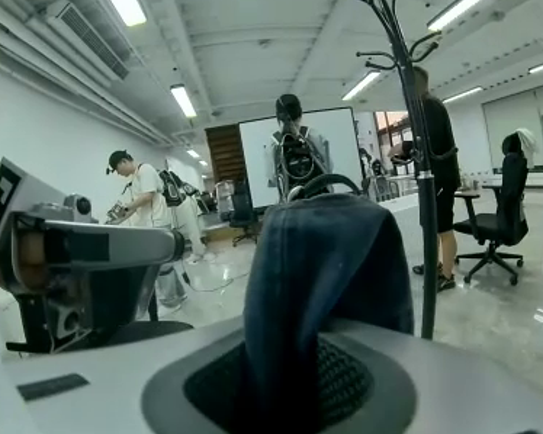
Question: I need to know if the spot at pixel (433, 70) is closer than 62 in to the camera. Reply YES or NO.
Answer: NO

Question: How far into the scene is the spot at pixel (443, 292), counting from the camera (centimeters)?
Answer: 144.0 cm

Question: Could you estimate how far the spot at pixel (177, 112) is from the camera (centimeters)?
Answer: 424.3 cm

